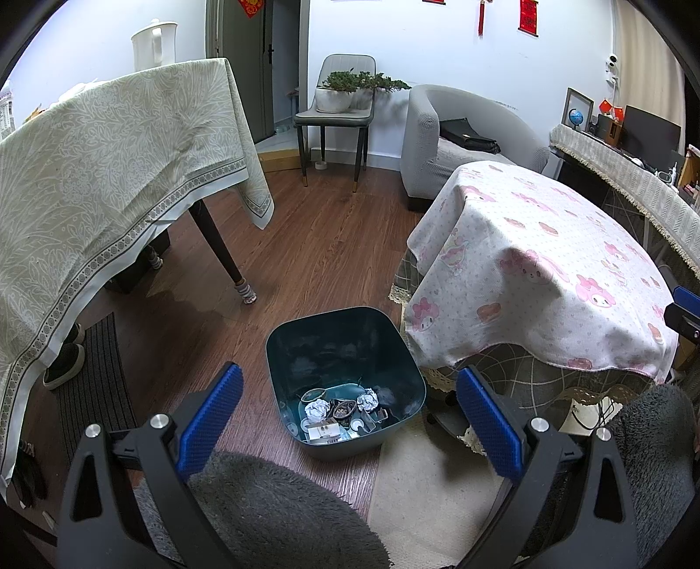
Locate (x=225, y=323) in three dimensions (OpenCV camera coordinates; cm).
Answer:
(-39.0, 10.4, 79.2)

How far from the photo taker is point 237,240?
43.14 inches

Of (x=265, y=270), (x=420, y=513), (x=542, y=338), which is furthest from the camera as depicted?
(x=265, y=270)

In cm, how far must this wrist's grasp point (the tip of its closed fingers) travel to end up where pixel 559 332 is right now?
22.1

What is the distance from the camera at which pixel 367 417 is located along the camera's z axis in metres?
0.582

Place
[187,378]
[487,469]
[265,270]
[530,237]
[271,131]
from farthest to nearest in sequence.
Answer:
[271,131], [265,270], [187,378], [487,469], [530,237]

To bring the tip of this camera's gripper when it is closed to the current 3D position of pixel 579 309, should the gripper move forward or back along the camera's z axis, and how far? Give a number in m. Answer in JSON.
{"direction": "forward", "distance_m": 0.057}

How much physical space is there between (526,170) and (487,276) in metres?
0.409

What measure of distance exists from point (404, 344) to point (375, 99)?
1.660m

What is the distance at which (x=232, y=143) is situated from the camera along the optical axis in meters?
0.448

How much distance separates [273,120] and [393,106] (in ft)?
5.323

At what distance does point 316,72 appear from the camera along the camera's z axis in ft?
4.423

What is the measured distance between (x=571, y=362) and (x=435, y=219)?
0.313 metres

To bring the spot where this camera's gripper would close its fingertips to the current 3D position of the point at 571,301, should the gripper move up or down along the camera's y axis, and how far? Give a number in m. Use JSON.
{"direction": "up", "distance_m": 0.024}

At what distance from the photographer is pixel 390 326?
0.465 meters

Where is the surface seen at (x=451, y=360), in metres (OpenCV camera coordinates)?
(0.141, 0.095, 0.342)

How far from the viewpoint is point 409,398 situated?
44.7 cm

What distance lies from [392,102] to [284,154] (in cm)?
81.8

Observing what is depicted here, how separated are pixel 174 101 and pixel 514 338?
0.621 m

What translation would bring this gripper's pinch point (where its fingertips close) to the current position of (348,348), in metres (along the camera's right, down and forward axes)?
(0.000, 0.089, 0.440)

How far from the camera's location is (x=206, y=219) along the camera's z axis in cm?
59.6

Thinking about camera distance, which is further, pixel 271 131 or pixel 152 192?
pixel 271 131

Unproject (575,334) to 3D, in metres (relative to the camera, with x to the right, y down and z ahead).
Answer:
(0.221, 0.043, 0.189)

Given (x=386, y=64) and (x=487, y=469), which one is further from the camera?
(x=386, y=64)

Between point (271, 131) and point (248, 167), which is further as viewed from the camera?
point (271, 131)

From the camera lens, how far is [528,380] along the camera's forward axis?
0.806 feet

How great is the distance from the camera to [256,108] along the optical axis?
209.8cm
